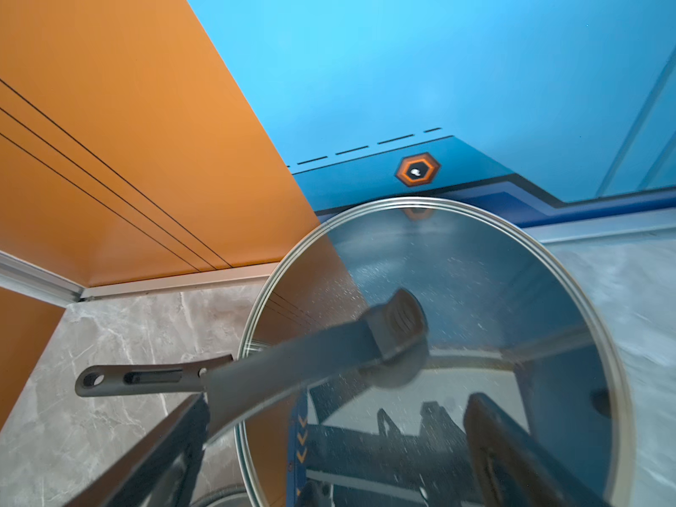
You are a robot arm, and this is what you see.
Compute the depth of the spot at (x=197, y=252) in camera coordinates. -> approximately 475 mm
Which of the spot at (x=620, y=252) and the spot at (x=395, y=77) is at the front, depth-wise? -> the spot at (x=395, y=77)
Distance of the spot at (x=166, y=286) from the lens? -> approximately 519 mm
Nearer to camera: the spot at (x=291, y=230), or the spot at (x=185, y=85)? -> the spot at (x=185, y=85)
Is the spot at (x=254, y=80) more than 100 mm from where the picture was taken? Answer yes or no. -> yes
